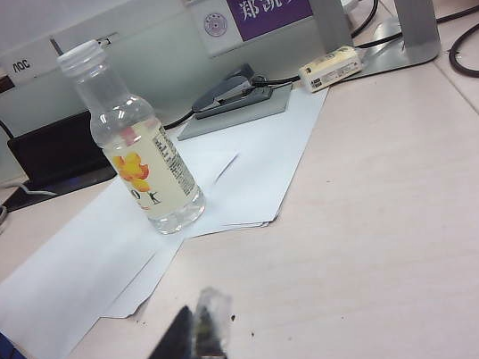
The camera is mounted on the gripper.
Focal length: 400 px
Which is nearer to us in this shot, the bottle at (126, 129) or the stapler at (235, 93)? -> bottle
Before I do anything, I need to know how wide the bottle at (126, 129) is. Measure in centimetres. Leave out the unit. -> 6
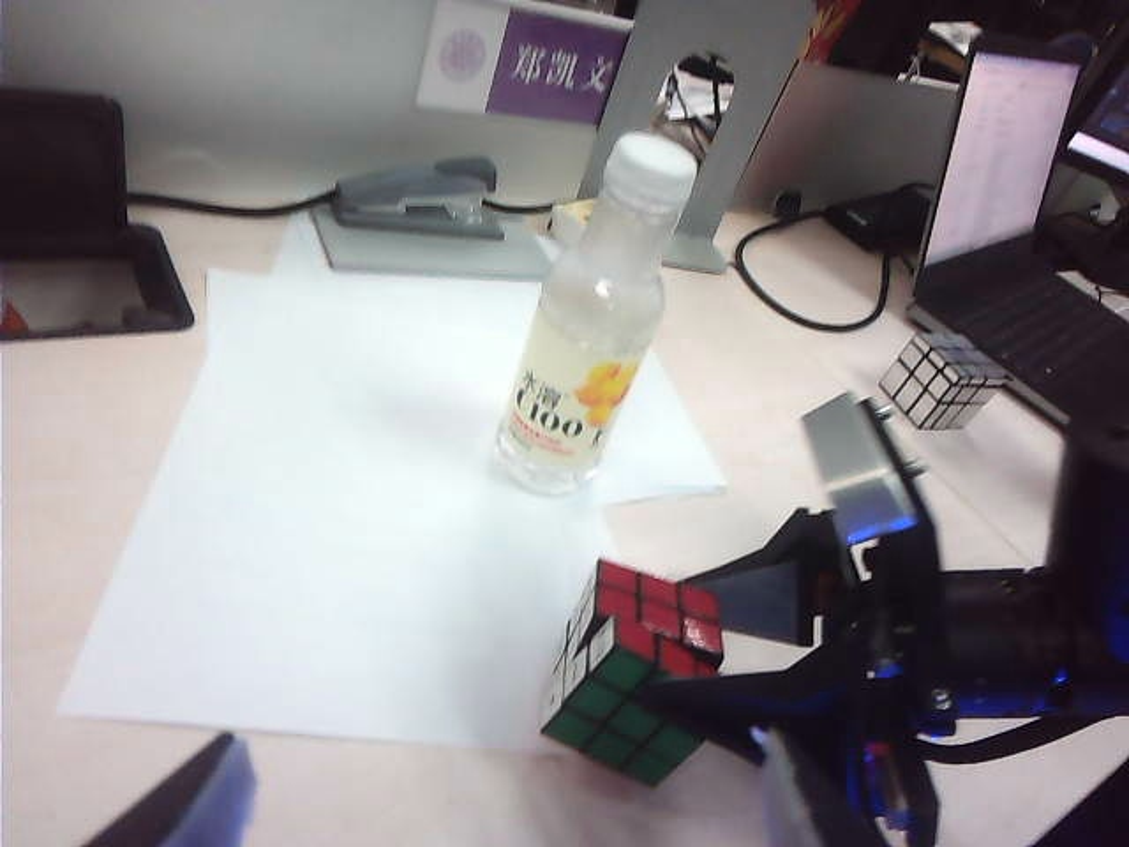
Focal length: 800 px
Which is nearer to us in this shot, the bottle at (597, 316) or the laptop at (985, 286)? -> bottle
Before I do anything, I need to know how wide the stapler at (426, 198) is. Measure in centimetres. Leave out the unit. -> 5
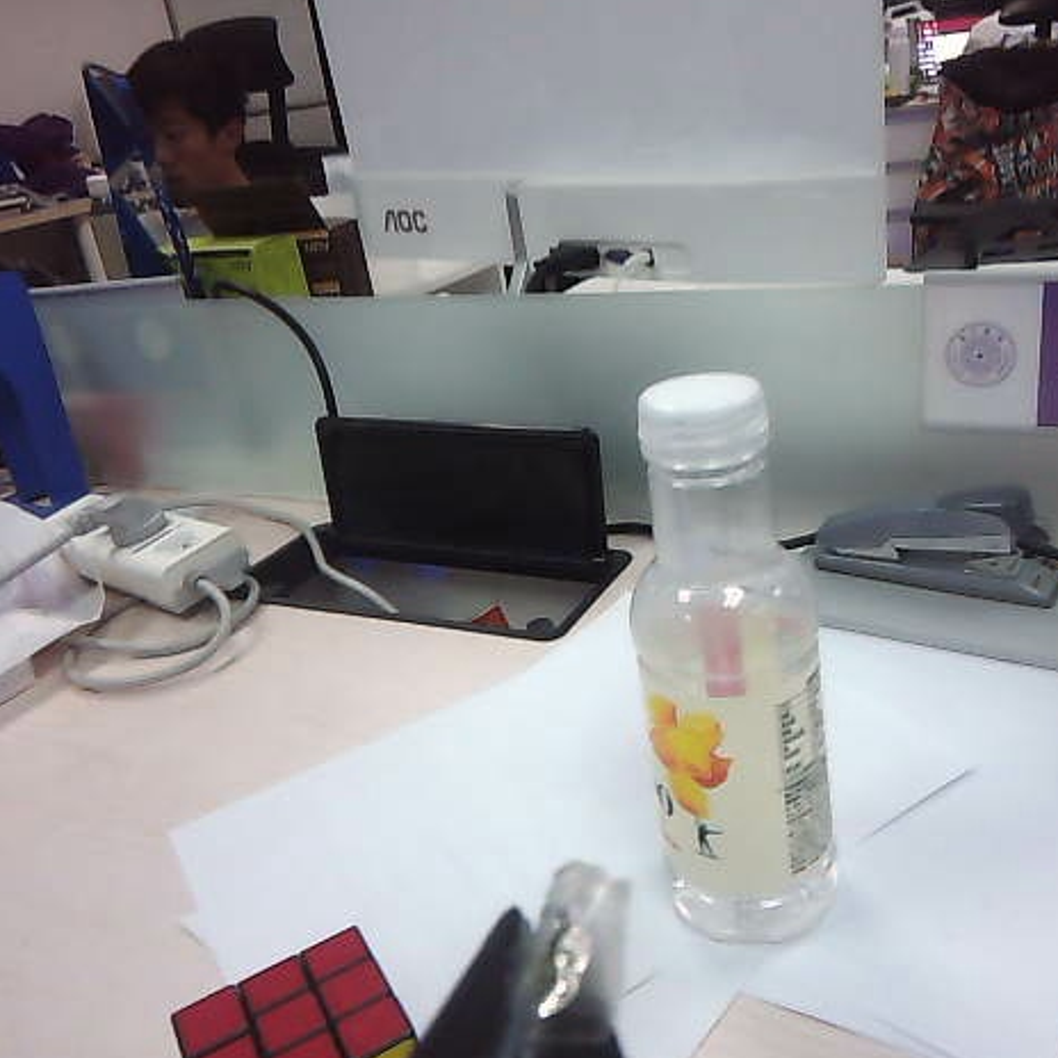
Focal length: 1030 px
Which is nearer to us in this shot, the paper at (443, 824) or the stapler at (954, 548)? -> paper
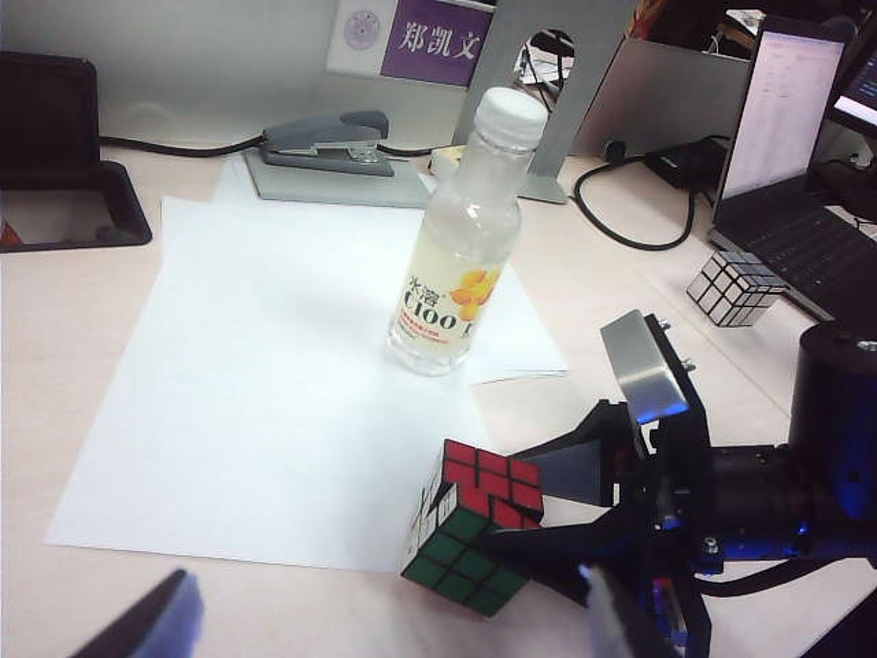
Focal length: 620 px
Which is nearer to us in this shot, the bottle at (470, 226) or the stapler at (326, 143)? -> bottle
